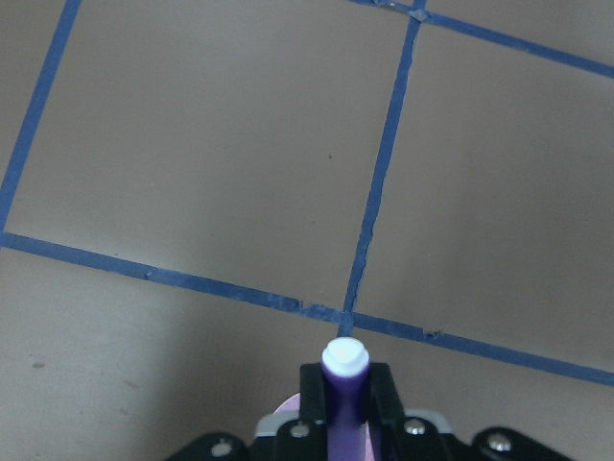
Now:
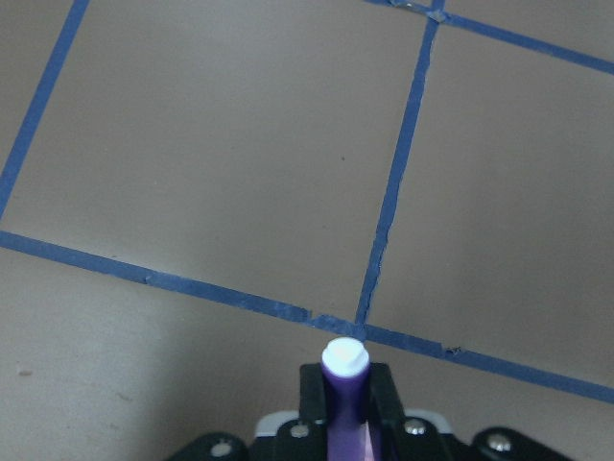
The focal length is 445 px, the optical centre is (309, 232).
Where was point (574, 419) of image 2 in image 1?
[543, 393]
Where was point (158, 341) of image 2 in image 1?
[161, 332]
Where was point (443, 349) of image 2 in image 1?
[424, 333]
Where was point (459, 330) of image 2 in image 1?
[439, 316]
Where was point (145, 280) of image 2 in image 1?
[146, 276]
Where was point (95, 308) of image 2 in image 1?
[100, 304]
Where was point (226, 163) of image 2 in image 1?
[219, 163]
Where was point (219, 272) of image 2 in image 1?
[215, 267]
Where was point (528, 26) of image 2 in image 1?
[506, 23]
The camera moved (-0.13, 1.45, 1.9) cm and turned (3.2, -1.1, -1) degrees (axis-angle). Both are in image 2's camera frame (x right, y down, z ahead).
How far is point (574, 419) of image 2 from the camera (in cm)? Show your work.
In image 1: (543, 393)
Lens distortion: small
Without the rotation = (543, 393) rotated by (-3.2, 1.1, 1) degrees = (556, 428)
Shift in x = 556 - 574 = -18 px
Pixels from centre = 556 - 309 = 247 px
Depth = (focal length · move right - pixels from centre · move ahead) / shift = (445 · (-0.13) - 247 · 1.9) / (-18) = (-57.85 - 469.3) / (-18) = -527.15 / (-18) = 29.3 cm
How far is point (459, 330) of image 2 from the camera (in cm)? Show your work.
In image 1: (439, 316)
Lens distortion: small
Without the rotation = (439, 316) rotated by (-3.2, 1.1, 1) degrees = (448, 345)
Shift in y = 345 - 330 = 15 px
Pixels from centre = 345 - 232 = 113 px
Depth = (focal length · move down - pixels from centre · move ahead) / shift = (445 · 1.45 - 113 · 1.9) / 15 = (645.25 - 214.7) / 15 = 430.55 / 15 = 28.7 cm
